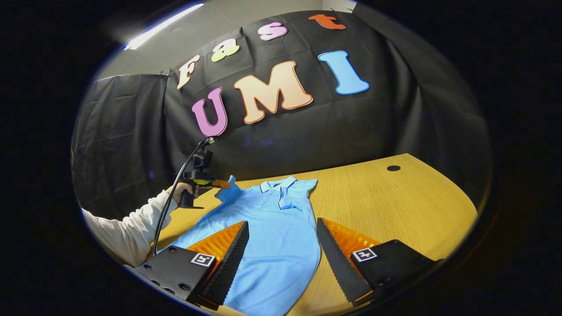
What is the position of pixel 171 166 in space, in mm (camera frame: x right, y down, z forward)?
(-851, 40, 850)

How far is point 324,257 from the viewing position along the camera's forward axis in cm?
19.1

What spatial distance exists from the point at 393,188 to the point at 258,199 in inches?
18.48

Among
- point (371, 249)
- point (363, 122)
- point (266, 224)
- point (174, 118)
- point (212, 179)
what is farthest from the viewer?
point (174, 118)

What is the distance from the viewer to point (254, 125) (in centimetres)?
68.9

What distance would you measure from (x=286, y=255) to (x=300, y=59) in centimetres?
86.5

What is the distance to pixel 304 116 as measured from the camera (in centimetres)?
61.0

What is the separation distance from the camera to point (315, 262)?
0.184 meters

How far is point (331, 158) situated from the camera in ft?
2.077

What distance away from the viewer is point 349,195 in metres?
0.372

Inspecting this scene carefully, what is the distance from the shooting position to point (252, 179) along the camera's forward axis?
0.806 metres

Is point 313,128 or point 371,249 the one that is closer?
point 371,249

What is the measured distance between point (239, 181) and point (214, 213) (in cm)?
40.8

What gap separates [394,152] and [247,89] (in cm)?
83.5

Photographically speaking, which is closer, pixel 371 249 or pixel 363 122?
pixel 371 249

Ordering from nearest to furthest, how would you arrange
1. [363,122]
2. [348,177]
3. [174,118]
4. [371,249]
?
1. [371,249]
2. [348,177]
3. [363,122]
4. [174,118]

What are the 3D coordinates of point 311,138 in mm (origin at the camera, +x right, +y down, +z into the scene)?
(140, -121, 633)

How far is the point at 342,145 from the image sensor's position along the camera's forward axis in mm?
597

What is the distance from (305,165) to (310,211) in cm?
36.5

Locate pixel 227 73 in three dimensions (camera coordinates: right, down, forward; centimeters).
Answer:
(-31.6, -59.5, 62.6)

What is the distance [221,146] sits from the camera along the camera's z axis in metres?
0.782

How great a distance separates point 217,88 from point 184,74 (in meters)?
0.468

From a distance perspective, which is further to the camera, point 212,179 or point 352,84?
point 352,84
